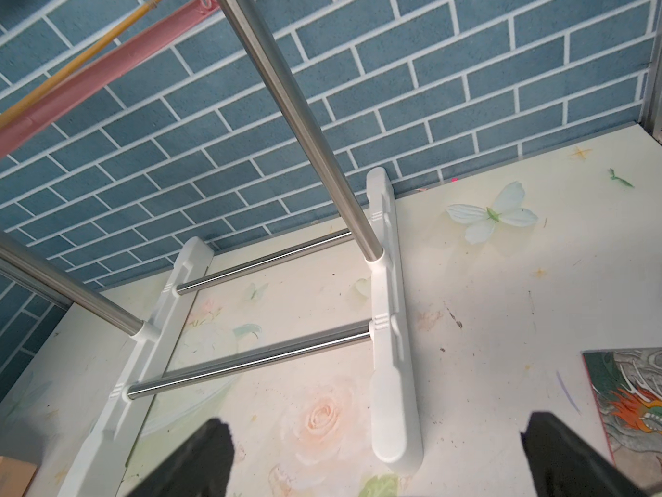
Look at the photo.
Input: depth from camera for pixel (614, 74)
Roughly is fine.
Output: 38 cm
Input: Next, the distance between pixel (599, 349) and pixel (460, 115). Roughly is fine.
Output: 32 cm
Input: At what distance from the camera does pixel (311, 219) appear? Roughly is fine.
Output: 63 cm
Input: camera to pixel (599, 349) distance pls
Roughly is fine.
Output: 26 cm
